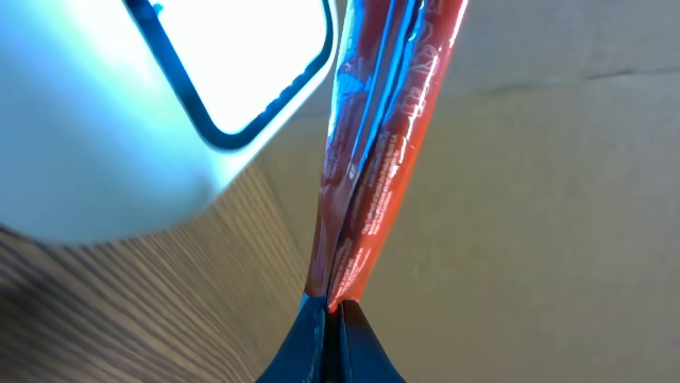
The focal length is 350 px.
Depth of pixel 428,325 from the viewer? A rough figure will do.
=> Approx. 416 mm.
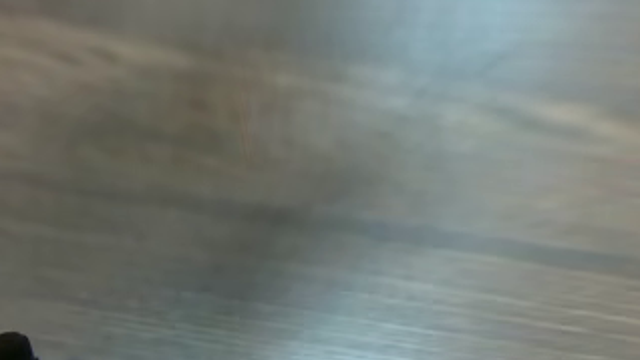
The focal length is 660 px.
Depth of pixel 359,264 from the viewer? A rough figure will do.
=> Approx. 330 mm.
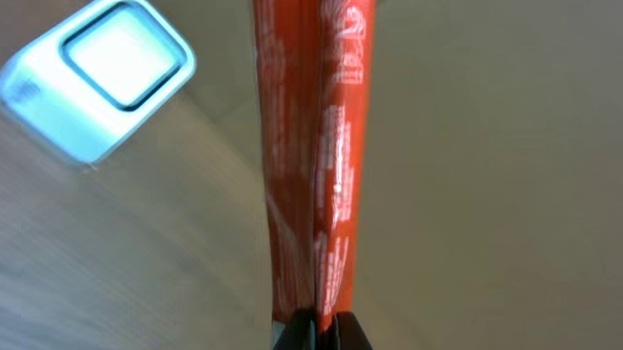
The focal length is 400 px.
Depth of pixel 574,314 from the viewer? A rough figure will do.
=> Approx. 498 mm.
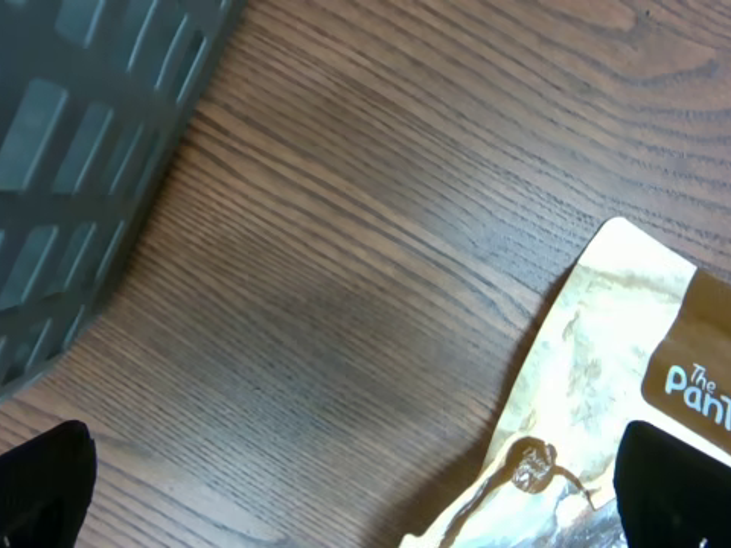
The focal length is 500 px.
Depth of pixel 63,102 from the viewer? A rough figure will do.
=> Approx. 103 mm.
